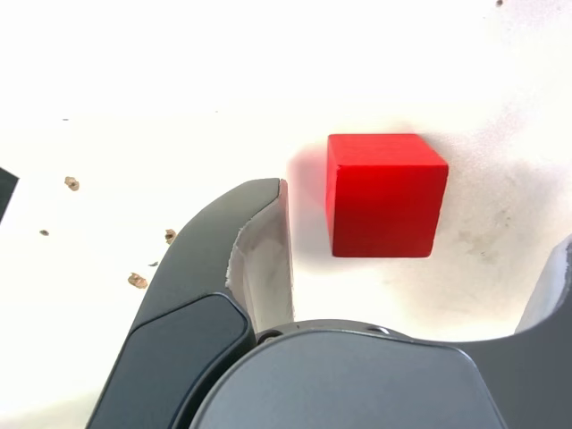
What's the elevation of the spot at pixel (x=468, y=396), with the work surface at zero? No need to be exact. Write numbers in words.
Thirteen centimetres

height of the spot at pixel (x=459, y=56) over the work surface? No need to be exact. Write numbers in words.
Zero centimetres

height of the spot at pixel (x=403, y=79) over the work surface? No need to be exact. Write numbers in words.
Zero centimetres

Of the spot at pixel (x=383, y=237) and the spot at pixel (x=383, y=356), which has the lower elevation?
The spot at pixel (x=383, y=237)

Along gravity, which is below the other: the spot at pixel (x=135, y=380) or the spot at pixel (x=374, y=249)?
The spot at pixel (x=374, y=249)

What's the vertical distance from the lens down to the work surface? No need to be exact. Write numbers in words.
Sixteen centimetres

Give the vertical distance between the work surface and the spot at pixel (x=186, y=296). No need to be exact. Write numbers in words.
Ten centimetres

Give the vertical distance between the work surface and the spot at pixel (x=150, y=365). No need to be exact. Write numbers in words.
Twelve centimetres

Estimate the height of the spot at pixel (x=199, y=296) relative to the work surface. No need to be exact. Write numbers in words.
Ten centimetres

